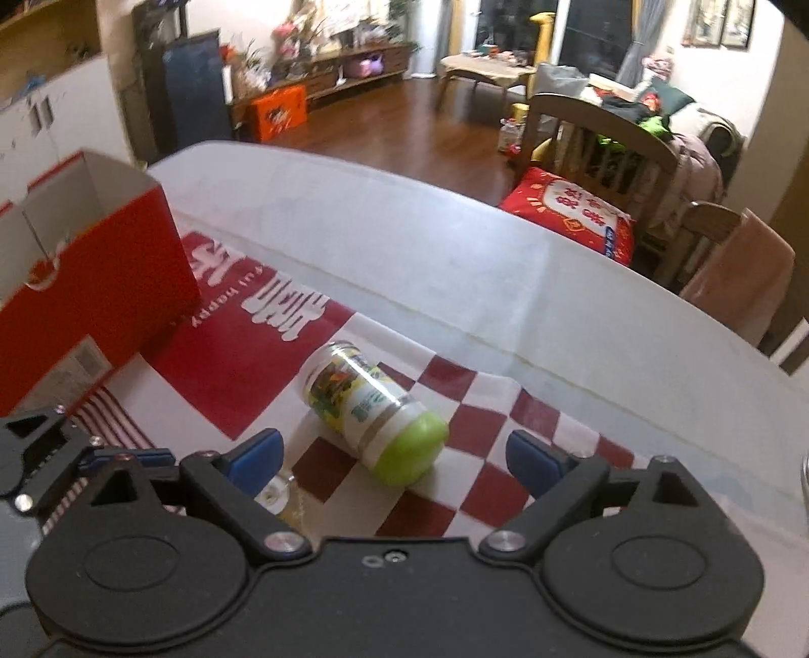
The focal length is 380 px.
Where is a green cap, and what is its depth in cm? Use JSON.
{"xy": [413, 450], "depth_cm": 17.6}
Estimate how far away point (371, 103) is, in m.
2.862
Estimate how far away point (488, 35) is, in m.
3.278
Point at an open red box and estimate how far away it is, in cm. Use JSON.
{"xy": [86, 274], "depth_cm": 18.0}
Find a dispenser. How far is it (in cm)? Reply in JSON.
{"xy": [276, 494], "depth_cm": 18.2}
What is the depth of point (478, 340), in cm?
27.2
